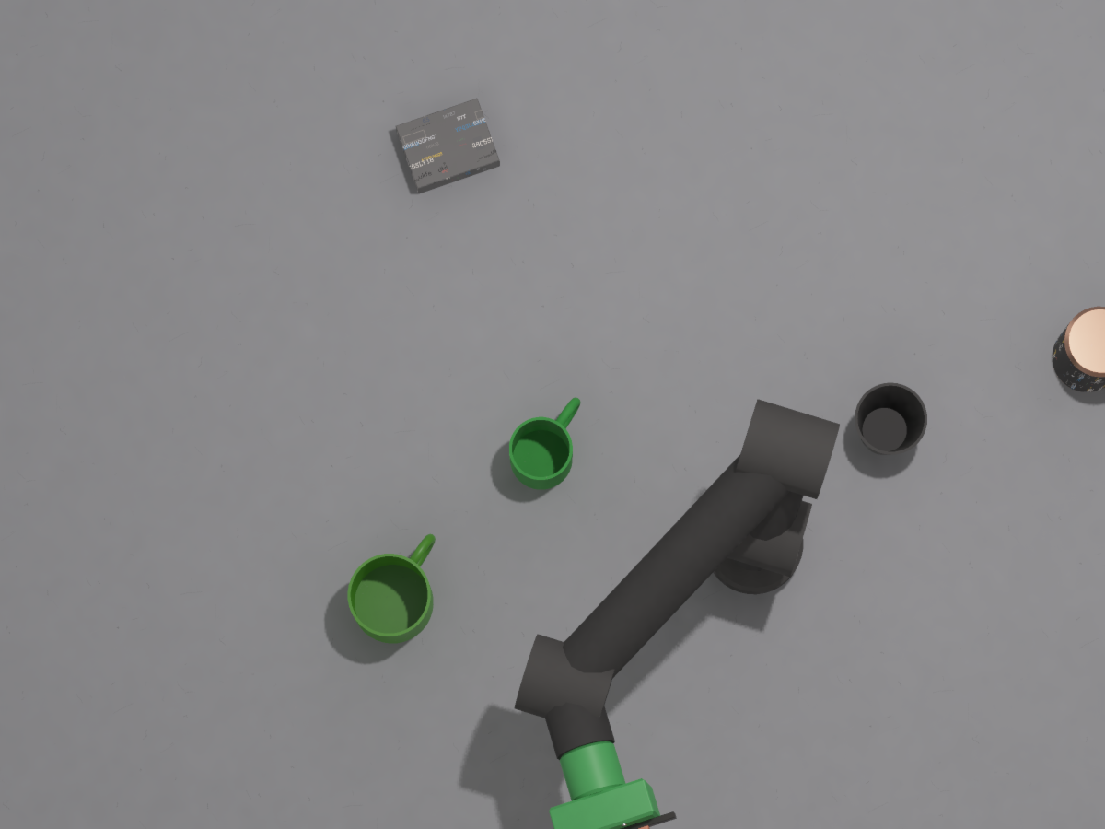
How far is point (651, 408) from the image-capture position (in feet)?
13.005

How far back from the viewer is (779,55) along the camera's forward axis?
158.31 inches

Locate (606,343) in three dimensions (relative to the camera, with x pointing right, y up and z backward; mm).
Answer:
(57, 76, -3975)

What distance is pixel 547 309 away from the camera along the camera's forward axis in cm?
398.0

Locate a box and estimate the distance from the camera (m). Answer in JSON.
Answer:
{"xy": [447, 145], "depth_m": 3.978}

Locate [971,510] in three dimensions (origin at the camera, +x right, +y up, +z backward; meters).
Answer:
(0.441, -0.101, -3.947)

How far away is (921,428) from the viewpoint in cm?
388.5

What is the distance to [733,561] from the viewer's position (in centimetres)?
390.4

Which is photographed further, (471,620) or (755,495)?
(471,620)

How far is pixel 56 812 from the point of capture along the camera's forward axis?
3902 mm

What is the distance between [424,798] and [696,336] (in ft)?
1.854

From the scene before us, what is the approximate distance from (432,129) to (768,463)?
60.2 cm

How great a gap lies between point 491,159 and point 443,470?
333 millimetres

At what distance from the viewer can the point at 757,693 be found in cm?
391.8

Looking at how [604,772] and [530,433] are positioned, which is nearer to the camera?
[604,772]

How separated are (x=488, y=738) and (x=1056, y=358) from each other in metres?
0.716

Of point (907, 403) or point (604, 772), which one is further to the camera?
point (907, 403)

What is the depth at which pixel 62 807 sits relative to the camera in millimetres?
3903
